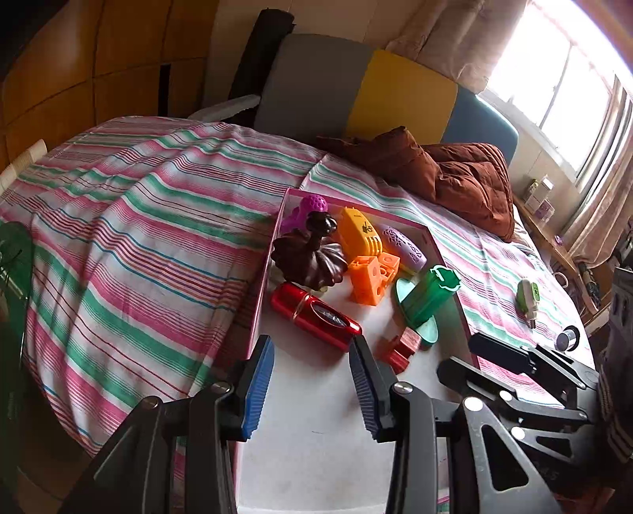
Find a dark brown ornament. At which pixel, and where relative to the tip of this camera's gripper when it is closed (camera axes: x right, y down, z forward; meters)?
(312,257), offset (0.001, -0.050, 0.058)

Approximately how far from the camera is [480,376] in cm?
10.3

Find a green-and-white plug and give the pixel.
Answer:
(528, 294)

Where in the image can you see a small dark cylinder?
(567, 338)

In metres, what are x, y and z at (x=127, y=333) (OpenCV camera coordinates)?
(-0.142, 0.044, 0.145)

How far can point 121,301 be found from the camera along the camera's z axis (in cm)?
16.0

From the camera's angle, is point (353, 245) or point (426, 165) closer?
point (353, 245)

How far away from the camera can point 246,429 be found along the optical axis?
0.212 feet

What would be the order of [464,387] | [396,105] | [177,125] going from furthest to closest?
[396,105], [177,125], [464,387]

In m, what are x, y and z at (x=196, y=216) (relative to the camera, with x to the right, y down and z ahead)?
(-0.129, -0.068, 0.247)

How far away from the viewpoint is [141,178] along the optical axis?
252mm

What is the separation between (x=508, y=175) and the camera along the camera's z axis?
0.499m

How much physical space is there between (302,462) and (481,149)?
842mm

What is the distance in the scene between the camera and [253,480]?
0.107 metres

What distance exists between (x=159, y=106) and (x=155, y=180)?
97.2cm

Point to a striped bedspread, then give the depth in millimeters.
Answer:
(138, 244), 203 millimeters

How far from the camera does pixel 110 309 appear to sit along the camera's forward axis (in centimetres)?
15.2

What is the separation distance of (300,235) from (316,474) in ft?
0.599

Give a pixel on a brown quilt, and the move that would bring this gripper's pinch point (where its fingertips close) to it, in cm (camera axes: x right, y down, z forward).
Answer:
(455,178), offset (31.7, -25.1, 30.4)

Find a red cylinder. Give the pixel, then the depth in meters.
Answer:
(316,314), 0.170 meters

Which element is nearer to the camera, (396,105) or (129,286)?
(129,286)

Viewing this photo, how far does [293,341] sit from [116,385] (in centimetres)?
14.0

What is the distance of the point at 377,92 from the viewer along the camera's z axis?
0.709 m
